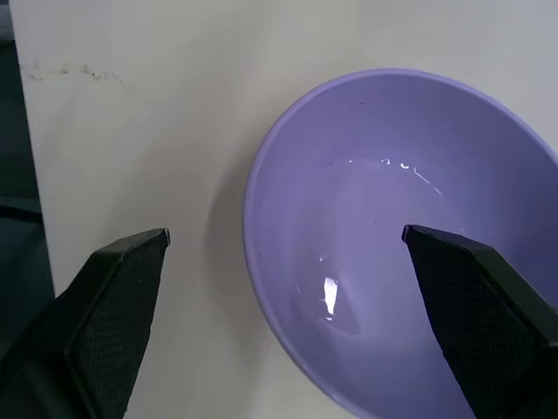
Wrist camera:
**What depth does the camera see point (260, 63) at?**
Point (260, 63) lies at roughly 194 millimetres from the camera.

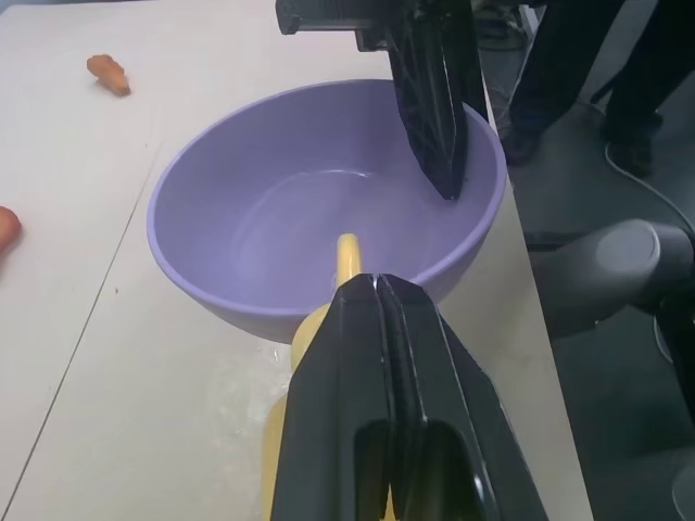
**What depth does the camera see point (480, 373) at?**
Point (480, 373) lies at roughly 63 millimetres from the camera.

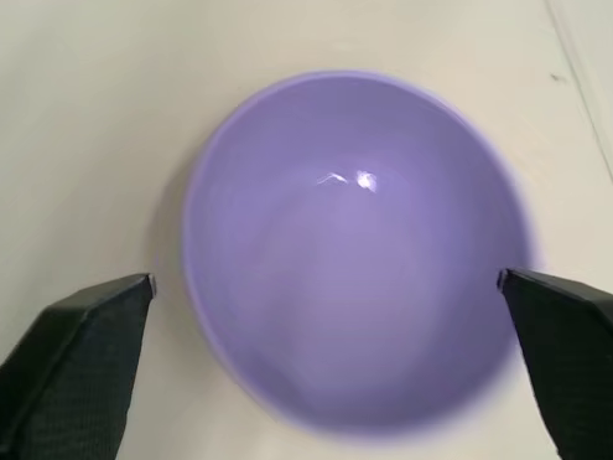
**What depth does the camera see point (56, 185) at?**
Point (56, 185) lies at roughly 204 millimetres from the camera.

